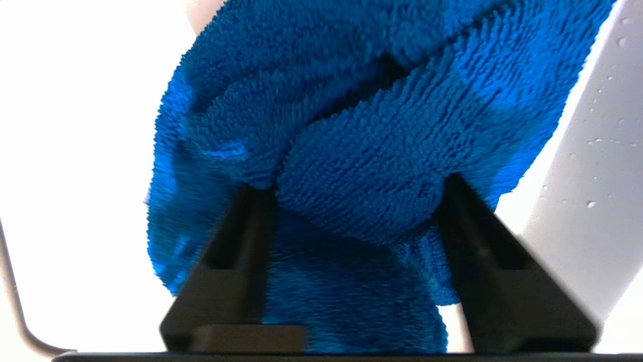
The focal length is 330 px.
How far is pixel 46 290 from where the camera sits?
184 mm

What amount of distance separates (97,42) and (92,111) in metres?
0.029

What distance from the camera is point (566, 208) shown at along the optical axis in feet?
0.548

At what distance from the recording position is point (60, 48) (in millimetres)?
127

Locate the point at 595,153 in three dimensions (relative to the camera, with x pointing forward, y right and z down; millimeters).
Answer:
(151, 128, -15)

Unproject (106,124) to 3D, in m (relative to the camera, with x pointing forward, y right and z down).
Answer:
(0.142, -0.095, -0.027)

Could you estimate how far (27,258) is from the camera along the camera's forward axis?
6.77 inches

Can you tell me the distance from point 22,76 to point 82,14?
0.038m

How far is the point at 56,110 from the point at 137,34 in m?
0.050

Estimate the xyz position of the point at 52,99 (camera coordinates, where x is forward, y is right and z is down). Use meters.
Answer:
(0.136, -0.113, -0.036)

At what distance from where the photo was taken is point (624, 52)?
0.130 meters

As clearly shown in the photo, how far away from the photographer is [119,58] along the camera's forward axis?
5.13 inches

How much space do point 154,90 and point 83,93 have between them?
0.096 feet

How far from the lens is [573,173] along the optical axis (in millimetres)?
157

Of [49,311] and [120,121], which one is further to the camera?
[49,311]

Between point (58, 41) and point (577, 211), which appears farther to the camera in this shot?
point (577, 211)

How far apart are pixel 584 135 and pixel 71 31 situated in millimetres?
220

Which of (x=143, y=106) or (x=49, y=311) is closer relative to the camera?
(x=143, y=106)

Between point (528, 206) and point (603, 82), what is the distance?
64 millimetres

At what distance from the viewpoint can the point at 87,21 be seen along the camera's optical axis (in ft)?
0.404

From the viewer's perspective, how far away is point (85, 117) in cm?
14.0
